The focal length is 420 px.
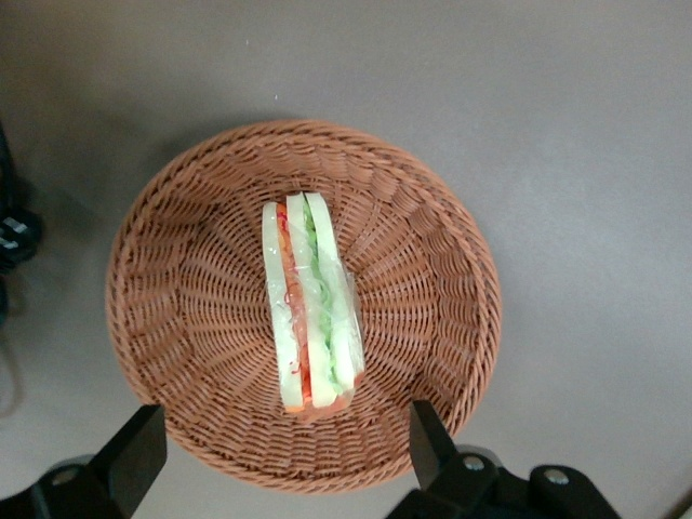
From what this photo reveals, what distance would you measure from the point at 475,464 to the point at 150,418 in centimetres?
9.9

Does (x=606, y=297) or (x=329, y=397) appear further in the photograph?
(x=606, y=297)

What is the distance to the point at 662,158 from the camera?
0.315m

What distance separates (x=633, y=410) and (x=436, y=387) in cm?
18.5

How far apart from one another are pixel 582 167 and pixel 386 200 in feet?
0.501

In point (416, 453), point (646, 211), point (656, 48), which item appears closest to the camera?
point (416, 453)

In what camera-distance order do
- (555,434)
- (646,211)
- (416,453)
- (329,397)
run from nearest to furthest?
(416,453), (329,397), (646,211), (555,434)

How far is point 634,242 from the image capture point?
332 millimetres

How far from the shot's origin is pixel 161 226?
1.016ft

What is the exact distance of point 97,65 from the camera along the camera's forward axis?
32.1 cm

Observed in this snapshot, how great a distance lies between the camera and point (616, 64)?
30.1cm

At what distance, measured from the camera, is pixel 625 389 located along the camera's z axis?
363 mm

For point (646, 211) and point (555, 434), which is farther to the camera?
point (555, 434)

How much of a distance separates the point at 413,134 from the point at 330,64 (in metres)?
0.081

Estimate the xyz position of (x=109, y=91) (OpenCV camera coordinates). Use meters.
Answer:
(-0.187, -0.136, 0.326)

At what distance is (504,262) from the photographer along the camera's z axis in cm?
34.1

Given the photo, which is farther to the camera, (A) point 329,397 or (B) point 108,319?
(B) point 108,319

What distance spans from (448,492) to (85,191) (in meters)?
0.367

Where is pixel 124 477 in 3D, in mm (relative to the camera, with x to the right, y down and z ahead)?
(-63, 59, 116)

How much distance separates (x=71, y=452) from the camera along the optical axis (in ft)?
1.359

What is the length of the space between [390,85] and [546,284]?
0.662 feet

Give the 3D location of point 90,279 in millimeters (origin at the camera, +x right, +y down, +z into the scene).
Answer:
(-227, 13, 366)

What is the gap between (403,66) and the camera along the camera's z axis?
0.309 m
